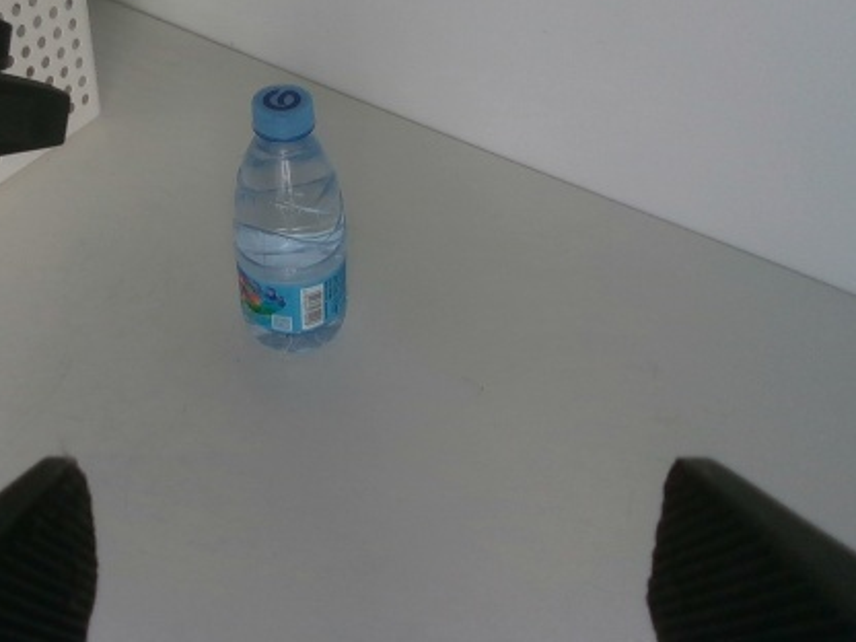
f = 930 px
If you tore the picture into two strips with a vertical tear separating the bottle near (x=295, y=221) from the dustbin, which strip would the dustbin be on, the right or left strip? left
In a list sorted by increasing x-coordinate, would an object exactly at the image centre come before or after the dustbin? after
